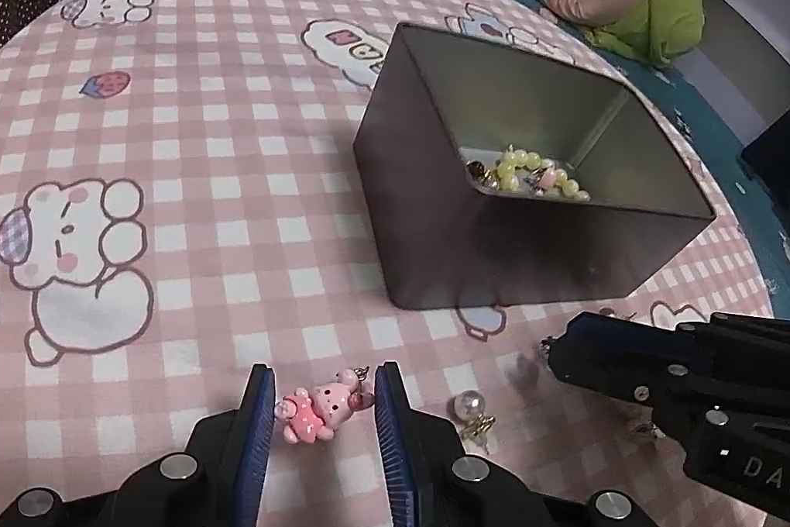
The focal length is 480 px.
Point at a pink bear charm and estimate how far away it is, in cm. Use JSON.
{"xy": [302, 425], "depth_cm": 12.5}
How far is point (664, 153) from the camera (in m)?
0.19
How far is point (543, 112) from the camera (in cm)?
22.7
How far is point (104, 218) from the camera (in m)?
0.17
